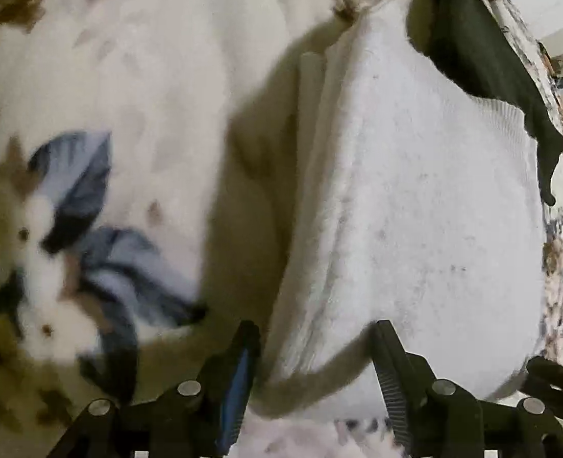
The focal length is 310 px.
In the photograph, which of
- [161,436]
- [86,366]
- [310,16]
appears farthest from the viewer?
[310,16]

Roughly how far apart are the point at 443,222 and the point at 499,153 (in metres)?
0.112

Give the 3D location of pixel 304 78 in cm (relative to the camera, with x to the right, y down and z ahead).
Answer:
(1.1, -8.2, 15.7)

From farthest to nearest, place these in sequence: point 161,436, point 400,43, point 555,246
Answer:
point 555,246, point 400,43, point 161,436

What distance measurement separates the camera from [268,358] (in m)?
0.110

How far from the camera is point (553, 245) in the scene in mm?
397

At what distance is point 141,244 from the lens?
0.369 feet

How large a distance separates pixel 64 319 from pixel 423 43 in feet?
1.118

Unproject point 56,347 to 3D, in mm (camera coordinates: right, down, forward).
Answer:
(-86, 42, 89)

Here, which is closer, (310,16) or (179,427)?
(179,427)

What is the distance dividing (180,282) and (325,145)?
3.07 inches

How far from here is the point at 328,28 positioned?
179 mm

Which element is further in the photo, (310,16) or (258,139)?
(310,16)

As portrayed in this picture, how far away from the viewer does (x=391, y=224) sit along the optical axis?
0.128 metres

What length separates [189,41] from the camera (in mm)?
130

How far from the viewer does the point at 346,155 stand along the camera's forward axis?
0.116 meters

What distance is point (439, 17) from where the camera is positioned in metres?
0.232

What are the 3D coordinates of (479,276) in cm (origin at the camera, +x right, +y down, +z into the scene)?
(11.8, 2.8, 15.9)

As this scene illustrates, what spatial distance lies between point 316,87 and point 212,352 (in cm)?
13.6

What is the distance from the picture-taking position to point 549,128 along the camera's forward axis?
1.027 ft

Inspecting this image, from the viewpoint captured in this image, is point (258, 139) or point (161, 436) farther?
point (258, 139)

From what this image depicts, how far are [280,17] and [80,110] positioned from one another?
0.416ft
